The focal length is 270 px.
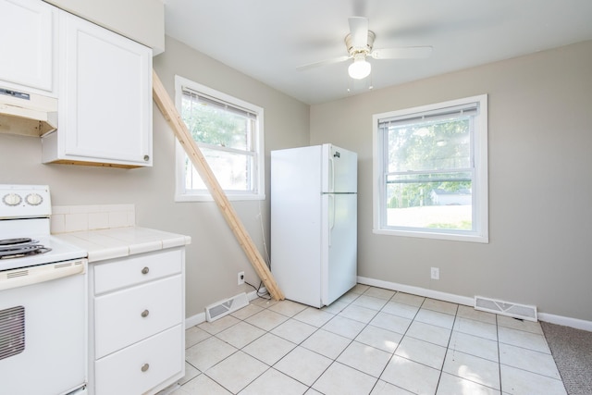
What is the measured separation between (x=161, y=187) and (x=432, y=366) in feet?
7.81

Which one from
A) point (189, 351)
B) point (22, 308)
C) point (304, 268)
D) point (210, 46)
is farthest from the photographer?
point (304, 268)

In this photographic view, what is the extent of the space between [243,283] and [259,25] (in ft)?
7.85

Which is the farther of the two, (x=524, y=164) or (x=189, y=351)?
(x=524, y=164)

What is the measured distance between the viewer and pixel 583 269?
229 centimetres

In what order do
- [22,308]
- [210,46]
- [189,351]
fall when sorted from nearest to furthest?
[22,308], [189,351], [210,46]

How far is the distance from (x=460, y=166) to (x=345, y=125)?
4.74 feet

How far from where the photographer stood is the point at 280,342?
210cm

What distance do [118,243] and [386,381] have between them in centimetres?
176

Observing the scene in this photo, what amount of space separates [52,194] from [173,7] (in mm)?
1471

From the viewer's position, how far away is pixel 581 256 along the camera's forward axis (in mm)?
2297

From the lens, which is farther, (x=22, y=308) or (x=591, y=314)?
(x=591, y=314)

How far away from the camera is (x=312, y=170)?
8.96 ft

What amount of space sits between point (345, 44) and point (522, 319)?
2948mm

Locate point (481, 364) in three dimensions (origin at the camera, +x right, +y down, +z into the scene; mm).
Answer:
(1269, 1146, 1826)

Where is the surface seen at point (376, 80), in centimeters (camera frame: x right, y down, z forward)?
(92, -133, 302)

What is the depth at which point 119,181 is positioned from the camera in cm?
191

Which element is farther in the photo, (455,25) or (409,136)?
(409,136)

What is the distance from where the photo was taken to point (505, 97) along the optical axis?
2.59 m

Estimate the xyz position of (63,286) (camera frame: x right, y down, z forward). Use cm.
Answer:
(-97, 37, 111)

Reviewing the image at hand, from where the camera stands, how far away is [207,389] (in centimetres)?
160

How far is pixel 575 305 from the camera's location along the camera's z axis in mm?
2311

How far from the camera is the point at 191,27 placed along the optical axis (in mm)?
2084
